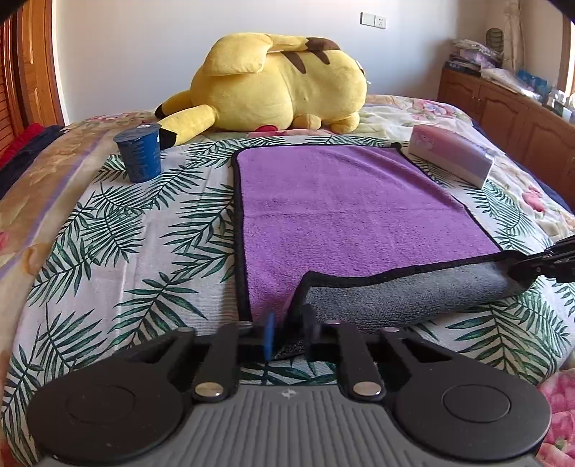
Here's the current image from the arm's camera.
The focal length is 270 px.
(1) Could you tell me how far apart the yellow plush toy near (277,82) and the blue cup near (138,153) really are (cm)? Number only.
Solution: 31.9
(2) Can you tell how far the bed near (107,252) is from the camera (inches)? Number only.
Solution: 8.4
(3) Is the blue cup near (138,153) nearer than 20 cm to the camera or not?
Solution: No
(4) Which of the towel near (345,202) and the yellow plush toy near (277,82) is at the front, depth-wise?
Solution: towel
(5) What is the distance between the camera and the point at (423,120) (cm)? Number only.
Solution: 71.9
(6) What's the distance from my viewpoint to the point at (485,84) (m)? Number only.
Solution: 1.021
